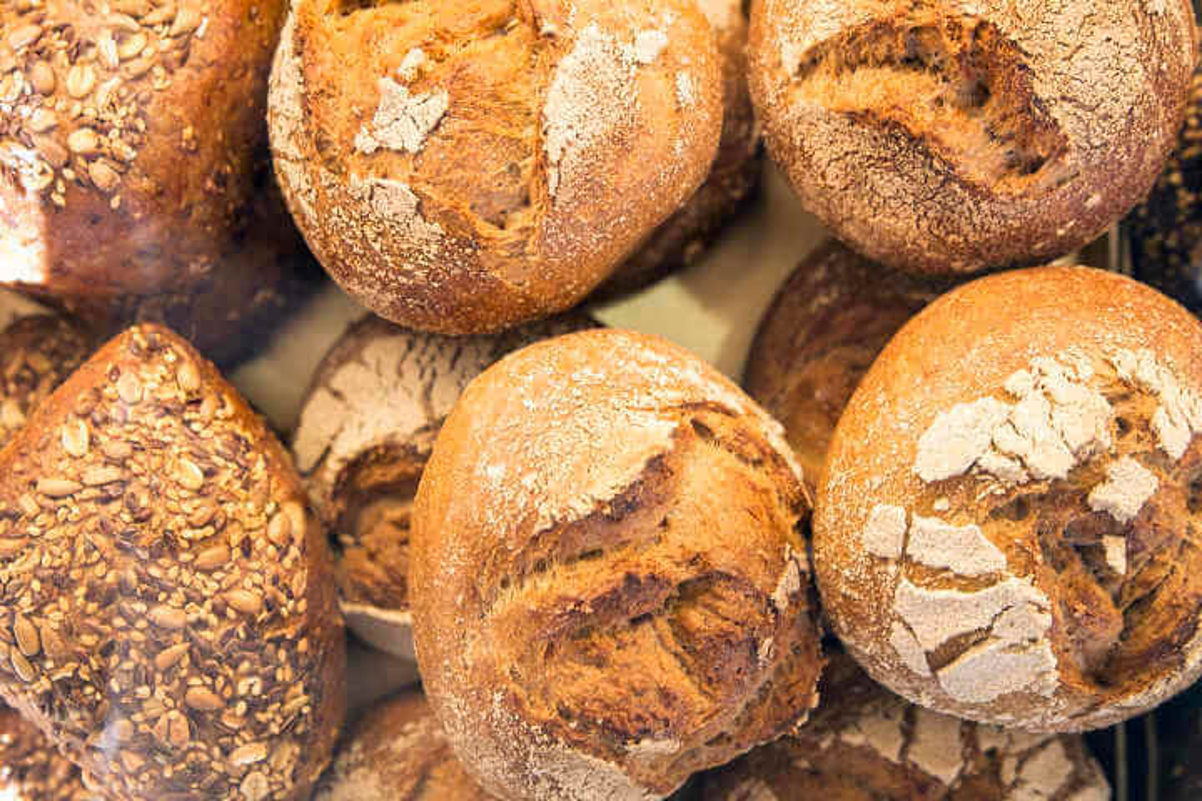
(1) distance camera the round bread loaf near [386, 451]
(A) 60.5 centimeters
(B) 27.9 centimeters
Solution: A
